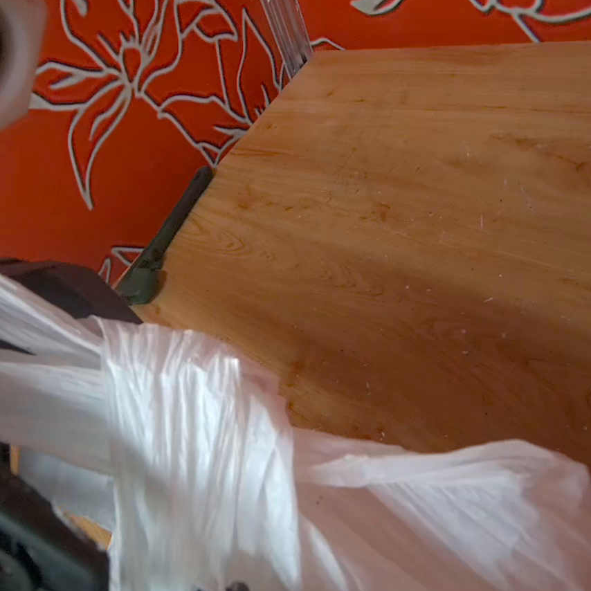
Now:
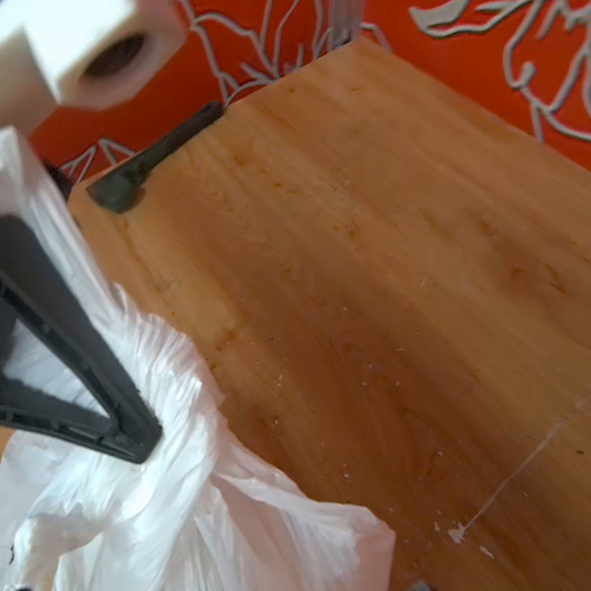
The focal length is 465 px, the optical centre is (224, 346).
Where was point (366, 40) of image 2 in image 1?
[321, 52]
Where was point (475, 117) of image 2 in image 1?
[459, 57]
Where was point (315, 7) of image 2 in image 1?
[263, 49]
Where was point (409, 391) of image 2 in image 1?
[521, 337]
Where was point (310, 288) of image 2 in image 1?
[361, 284]
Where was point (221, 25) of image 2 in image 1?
[184, 102]
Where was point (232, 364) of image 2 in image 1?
[310, 393]
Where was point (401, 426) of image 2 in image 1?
[530, 379]
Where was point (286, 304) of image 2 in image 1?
[343, 310]
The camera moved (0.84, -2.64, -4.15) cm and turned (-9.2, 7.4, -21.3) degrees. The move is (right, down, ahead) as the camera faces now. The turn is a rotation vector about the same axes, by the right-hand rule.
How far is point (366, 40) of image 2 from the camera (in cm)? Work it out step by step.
Match in image 1: (321, 52)
Lens distortion: small, but non-square pixels can throw off triangulation
Depth by eye: about 70.8 cm
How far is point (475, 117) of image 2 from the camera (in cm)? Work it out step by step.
Match in image 1: (459, 57)
Lens distortion: small, but non-square pixels can throw off triangulation
Depth by eye: about 57.6 cm
